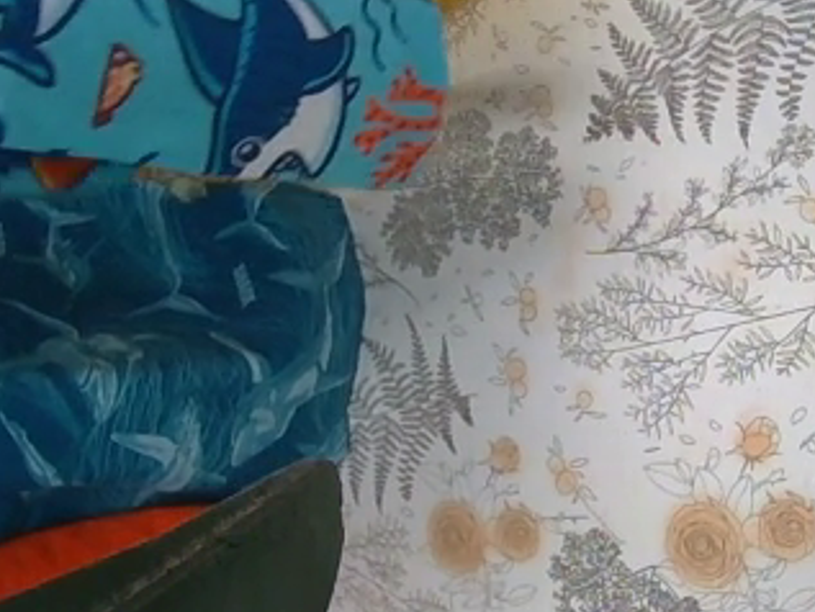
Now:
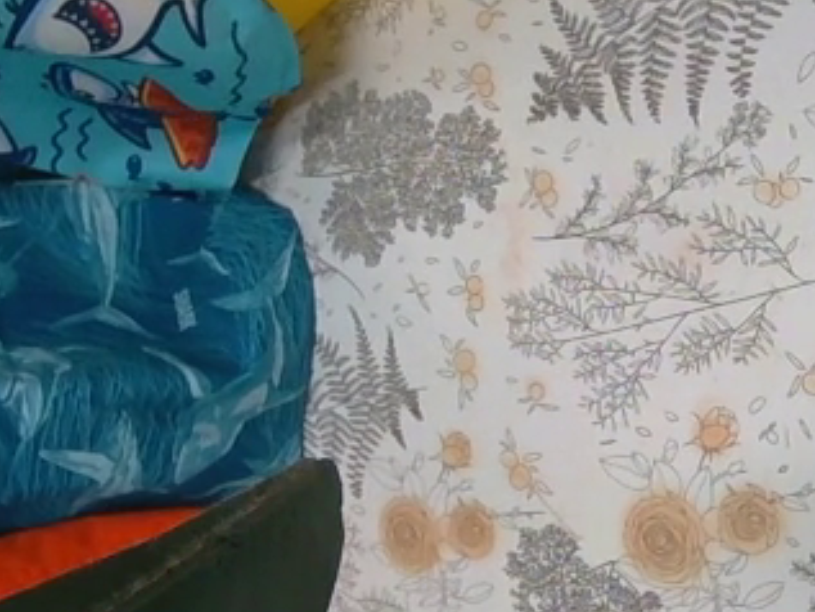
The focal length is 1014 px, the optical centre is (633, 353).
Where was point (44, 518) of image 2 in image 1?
[110, 506]
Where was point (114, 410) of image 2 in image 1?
[182, 397]
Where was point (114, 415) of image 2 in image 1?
[181, 401]
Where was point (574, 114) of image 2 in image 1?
[629, 134]
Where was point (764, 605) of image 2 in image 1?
[801, 611]
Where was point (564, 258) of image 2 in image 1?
[615, 271]
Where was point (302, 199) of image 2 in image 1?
[364, 212]
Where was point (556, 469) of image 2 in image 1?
[601, 475]
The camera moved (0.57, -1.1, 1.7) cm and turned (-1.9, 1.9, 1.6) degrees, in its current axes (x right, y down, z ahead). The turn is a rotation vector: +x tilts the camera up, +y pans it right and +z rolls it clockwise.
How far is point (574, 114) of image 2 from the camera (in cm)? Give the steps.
Match in image 1: (629, 134)
Lens distortion: small
Corrected for the turn = (629, 134) rotated by (1.9, -1.9, -1.6) degrees = (589, 99)
Shift in x = 589 − 574 = 15 px
Pixels from centre = 589 − 633 = -44 px
Depth = (focal length × move right − pixels from centre × move ahead) ÷ shift = (1014 × 0.57 − (-44) × 1.7) ÷ 15 = (577.98 − (-74.8)) ÷ 15 = 652.78 ÷ 15 = 43.5 cm
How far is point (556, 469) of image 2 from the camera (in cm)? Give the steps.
Match in image 1: (601, 475)
Lens distortion: small
Corrected for the turn = (601, 475) rotated by (1.9, -1.9, -1.6) degrees = (570, 442)
Shift in y = 442 − 469 = -27 px
Pixels from centre = 442 − 353 = 89 px
Depth = (focal length × move down − pixels from centre × move ahead) ÷ shift = (1014 × (-1.1) − 89 × 1.7) ÷ (-27) = (-1115.4 − 151.3) ÷ (-27) = -1266.7 ÷ (-27) = 46.9 cm
